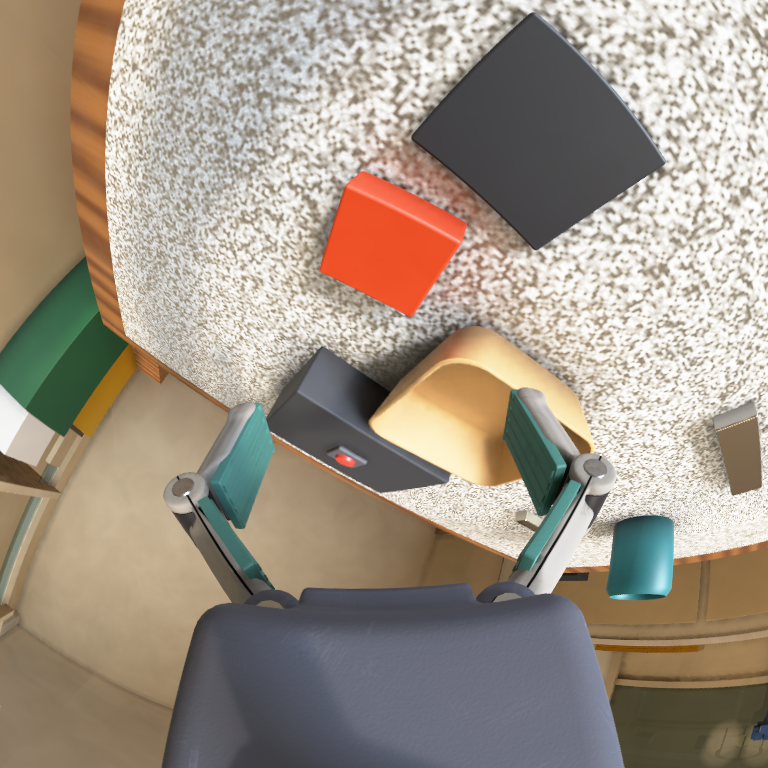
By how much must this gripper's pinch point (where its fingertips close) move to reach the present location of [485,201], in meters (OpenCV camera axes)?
(0.045, -0.097, 0.002)

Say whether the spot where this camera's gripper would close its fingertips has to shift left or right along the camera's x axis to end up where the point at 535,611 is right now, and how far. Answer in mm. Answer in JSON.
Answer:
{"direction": "right", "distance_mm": 24}

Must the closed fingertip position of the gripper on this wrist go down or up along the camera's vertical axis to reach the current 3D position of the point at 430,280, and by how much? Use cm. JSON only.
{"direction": "up", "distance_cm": 6.7}

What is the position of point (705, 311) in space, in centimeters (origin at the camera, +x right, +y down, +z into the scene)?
(18.1, -4.1, 13.2)

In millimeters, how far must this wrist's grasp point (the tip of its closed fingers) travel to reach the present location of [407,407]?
154

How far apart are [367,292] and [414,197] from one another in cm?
6.0

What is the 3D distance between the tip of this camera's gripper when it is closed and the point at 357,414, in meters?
0.145

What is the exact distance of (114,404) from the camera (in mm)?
2271

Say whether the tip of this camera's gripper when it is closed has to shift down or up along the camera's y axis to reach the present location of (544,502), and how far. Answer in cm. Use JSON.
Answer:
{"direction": "down", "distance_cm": 2.3}

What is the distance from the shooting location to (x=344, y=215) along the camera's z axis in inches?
6.00

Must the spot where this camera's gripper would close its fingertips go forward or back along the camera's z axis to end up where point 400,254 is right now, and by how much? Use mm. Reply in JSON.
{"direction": "forward", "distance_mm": 26}

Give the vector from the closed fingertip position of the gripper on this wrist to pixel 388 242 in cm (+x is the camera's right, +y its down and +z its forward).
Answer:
(0.1, -8.3, 2.2)

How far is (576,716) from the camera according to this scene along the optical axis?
0.089ft

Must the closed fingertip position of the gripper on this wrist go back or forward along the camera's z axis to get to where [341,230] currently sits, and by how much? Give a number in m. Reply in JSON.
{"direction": "forward", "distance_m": 0.024}

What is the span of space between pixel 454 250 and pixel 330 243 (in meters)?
0.064

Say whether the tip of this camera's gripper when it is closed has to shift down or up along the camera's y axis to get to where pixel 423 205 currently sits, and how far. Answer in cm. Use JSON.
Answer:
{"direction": "up", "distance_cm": 10.0}

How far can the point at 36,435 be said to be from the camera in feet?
1.354

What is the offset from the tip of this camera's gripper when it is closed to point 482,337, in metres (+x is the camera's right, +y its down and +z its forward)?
(0.055, -0.041, 0.056)

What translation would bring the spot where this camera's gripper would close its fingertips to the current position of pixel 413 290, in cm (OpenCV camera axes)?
(1.4, -6.4, 4.2)

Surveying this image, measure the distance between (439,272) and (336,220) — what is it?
0.187ft
